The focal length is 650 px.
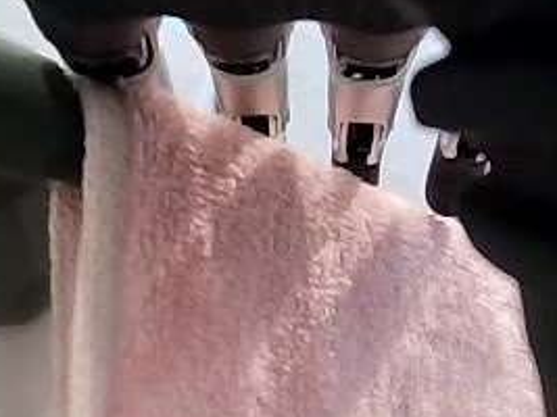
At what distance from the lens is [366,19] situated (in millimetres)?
95

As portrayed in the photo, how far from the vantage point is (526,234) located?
0.06m

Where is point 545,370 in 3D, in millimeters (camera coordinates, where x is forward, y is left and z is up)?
(65, -28, -17)

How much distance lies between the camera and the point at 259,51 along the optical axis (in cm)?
13.4

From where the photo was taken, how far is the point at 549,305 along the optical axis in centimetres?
6.2

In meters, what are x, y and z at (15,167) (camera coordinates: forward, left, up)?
(0.141, 0.054, 0.008)

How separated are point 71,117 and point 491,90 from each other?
0.10 metres

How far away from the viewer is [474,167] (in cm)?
12.0

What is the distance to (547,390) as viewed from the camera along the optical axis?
6.5cm

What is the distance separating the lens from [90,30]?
0.11 m

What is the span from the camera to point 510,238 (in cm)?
6.4

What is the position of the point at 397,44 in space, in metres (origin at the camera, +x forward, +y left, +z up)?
(0.125, -0.022, 0.029)

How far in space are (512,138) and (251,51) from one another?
0.260ft

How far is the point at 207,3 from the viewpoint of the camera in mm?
93
